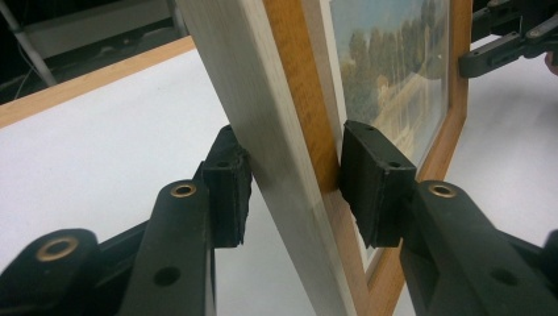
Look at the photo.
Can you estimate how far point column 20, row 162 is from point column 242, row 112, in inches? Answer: 11.1
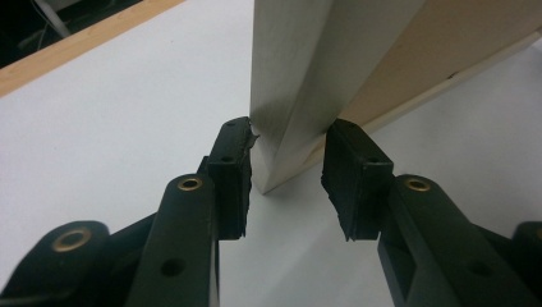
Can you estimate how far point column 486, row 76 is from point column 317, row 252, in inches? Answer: 7.7
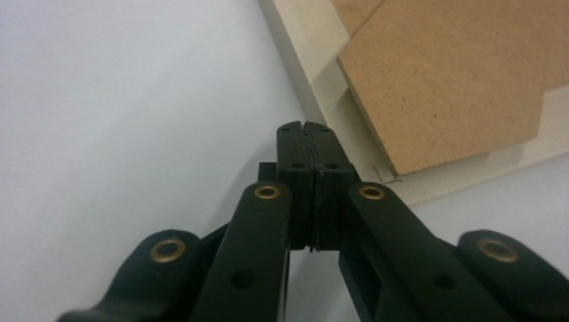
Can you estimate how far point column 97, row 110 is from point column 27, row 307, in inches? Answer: 2.8
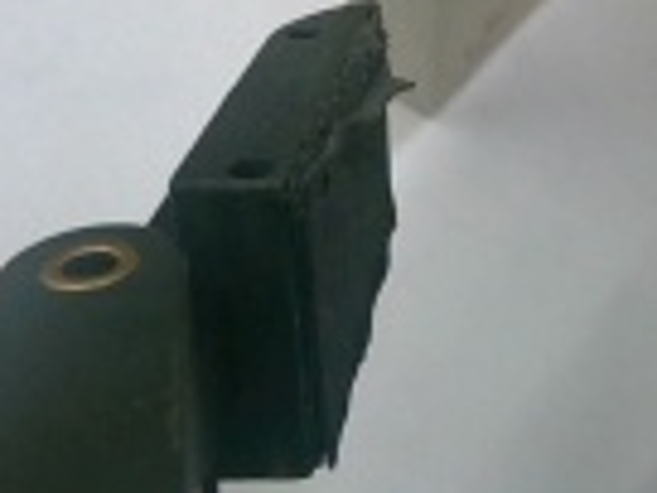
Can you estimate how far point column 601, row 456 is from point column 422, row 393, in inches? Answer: 1.1
